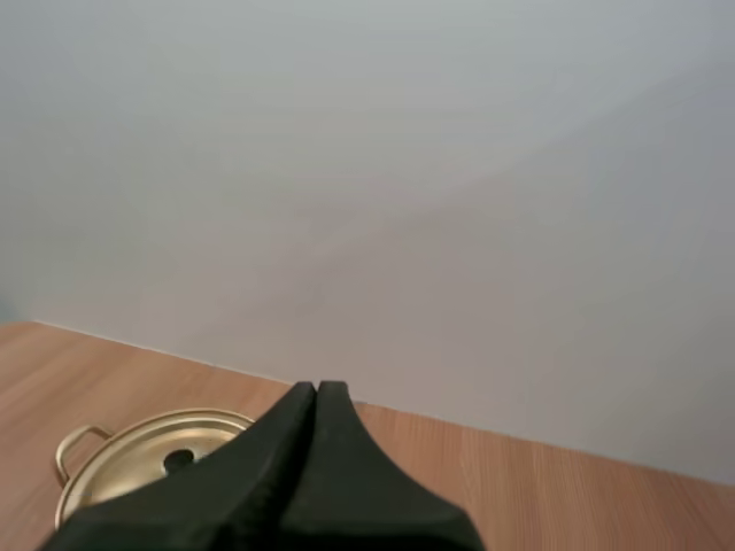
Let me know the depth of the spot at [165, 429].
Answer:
Approx. 41.4 centimeters
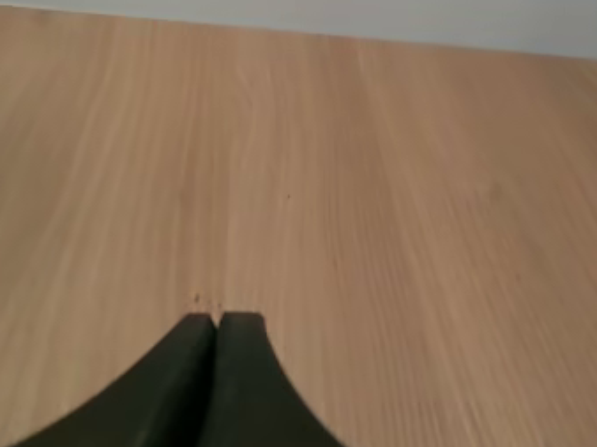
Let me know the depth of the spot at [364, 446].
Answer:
Approx. 24.6 centimeters
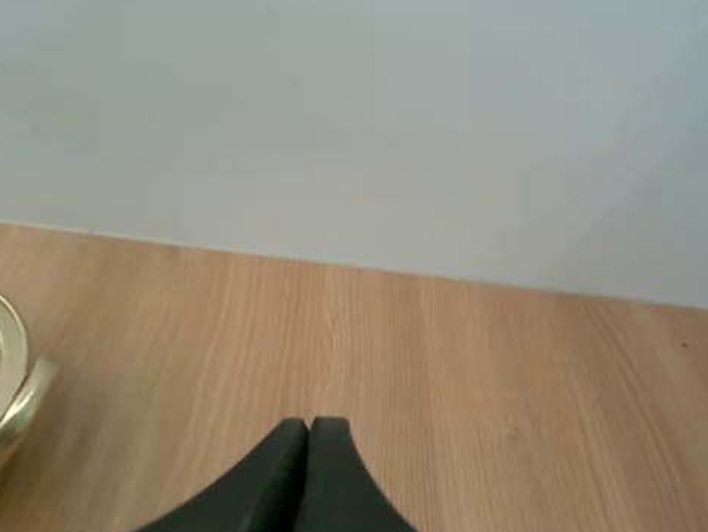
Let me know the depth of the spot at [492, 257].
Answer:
Approx. 50.7 centimeters
